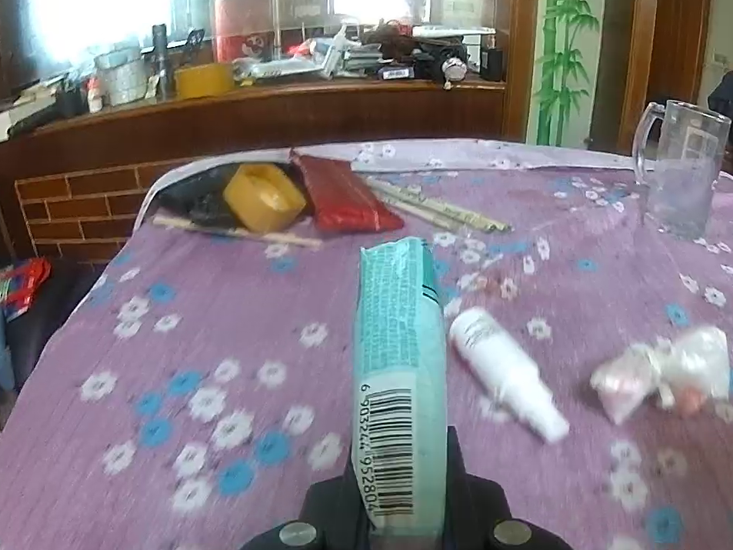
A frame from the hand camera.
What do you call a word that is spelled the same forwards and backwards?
It is called a palindrome.

Which would the camera see as farther away: the thing at (663,375) or the red pouch at (344,198)?
red pouch

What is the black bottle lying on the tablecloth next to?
The bottle lying on the tablecloth is white, not black, and it is next to the teal packet.

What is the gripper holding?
The gripper is holding a teal packet with a barcode on it.

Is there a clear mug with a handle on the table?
Yes, on the right.

Seen from the camera, which is farther off, the tape roll at (263,198) or the white spray bottle at (505,371)?
tape roll

